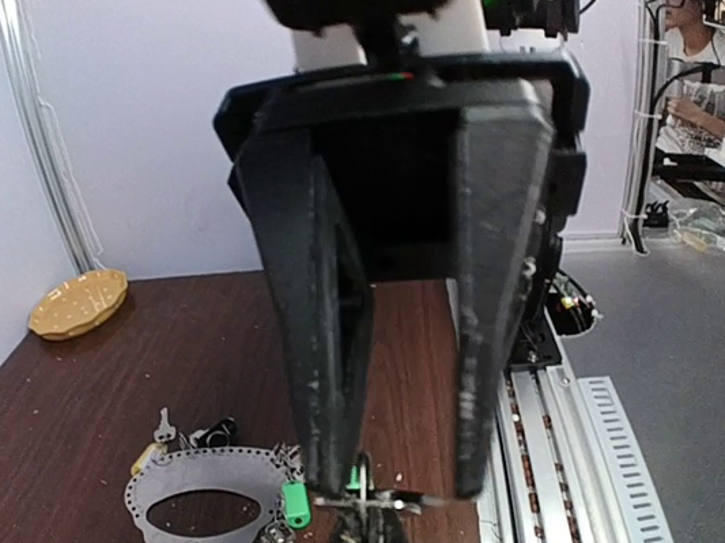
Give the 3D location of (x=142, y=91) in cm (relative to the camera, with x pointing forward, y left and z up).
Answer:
(64.6, 35.5, 29.3)

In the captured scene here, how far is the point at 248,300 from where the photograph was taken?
65.9 centimetres

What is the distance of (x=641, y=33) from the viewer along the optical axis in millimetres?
529

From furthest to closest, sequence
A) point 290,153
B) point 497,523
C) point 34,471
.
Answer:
point 34,471 > point 497,523 > point 290,153

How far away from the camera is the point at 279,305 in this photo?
93 millimetres

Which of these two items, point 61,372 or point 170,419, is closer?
point 170,419

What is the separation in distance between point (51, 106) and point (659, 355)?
1010 mm

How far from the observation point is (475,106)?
0.320ft

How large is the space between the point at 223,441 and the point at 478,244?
16.31 inches

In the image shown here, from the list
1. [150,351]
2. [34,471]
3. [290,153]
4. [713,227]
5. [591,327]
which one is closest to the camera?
[290,153]

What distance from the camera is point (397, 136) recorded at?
108mm

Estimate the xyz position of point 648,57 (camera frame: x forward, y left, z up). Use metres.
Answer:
(0.534, -0.417, 0.318)

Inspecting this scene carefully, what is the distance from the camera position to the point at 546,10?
14.83 inches

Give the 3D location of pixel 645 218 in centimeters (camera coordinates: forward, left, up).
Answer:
(72.8, -51.8, 10.2)

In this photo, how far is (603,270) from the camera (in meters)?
0.619

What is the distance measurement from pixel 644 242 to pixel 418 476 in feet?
1.862

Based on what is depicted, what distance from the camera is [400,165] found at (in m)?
0.116

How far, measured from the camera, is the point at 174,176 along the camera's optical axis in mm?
720

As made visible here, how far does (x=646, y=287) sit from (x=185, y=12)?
2.571 ft

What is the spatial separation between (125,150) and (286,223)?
74.4cm

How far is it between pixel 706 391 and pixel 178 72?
827mm

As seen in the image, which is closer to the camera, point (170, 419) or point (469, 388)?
point (469, 388)

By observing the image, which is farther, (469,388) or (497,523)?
(497,523)
